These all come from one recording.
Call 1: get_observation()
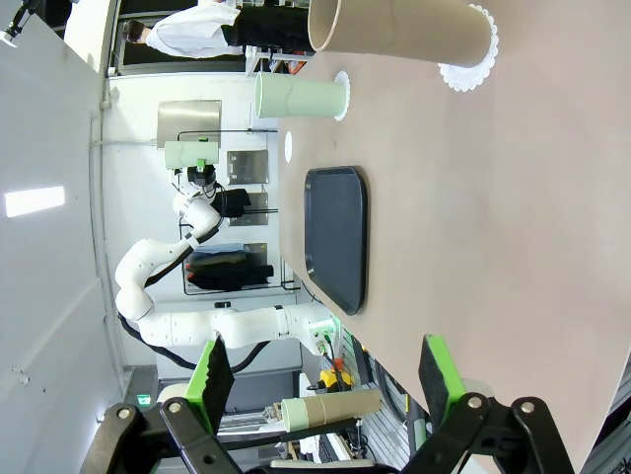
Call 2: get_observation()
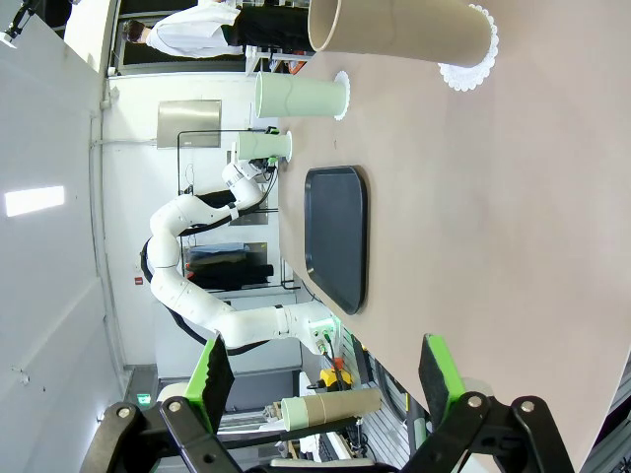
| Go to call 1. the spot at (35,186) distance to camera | 2201 mm. |
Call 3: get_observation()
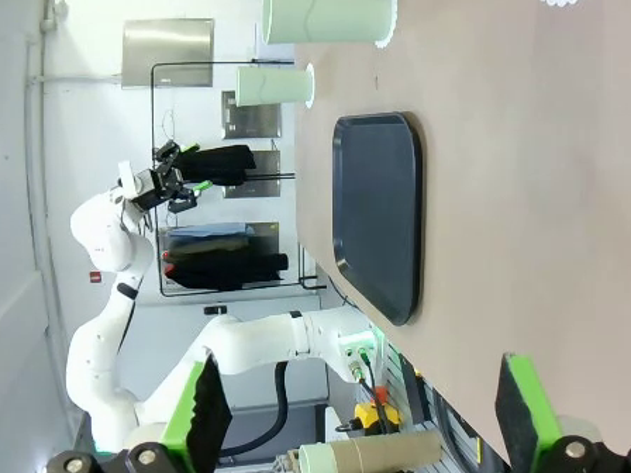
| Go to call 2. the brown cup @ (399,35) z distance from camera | 248 mm. |
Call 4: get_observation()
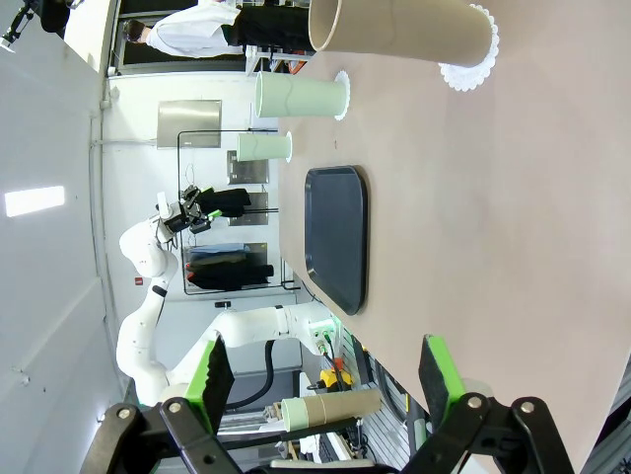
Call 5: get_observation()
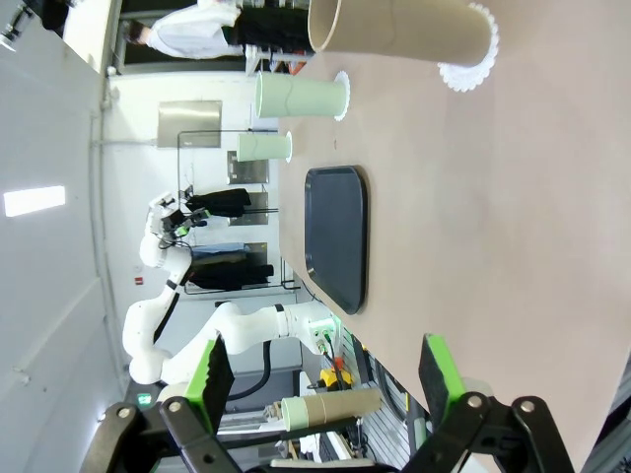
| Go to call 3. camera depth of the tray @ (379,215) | 698 mm. |
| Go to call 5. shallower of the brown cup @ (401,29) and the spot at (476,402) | The spot at (476,402). |
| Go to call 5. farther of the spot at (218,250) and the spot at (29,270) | The spot at (218,250). |
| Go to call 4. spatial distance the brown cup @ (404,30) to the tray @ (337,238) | 486 mm. |
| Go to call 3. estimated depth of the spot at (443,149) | 511 mm. |
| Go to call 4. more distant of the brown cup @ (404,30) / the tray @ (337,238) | The tray. |
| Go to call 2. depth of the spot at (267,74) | 570 mm. |
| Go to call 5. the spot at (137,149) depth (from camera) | 3941 mm. |
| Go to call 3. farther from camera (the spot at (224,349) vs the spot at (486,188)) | The spot at (224,349). |
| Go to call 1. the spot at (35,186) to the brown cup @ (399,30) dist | 3054 mm. |
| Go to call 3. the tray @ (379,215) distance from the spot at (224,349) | 528 mm. |
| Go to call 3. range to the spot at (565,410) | 338 mm. |
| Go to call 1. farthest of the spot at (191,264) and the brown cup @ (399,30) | The spot at (191,264). |
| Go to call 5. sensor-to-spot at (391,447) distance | 818 mm. |
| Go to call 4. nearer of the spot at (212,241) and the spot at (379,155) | The spot at (379,155). |
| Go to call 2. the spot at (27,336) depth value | 1954 mm. |
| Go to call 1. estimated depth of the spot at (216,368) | 117 mm. |
